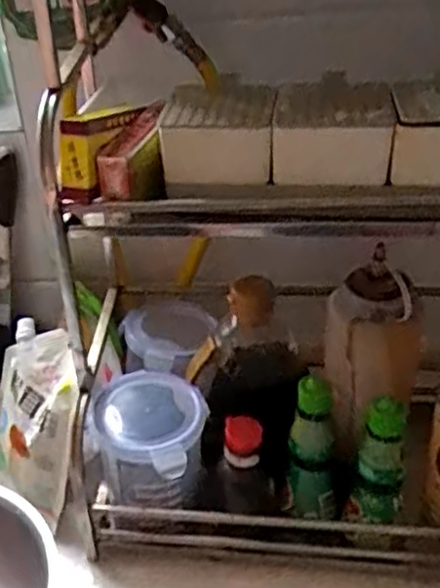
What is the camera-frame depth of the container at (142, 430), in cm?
63.9
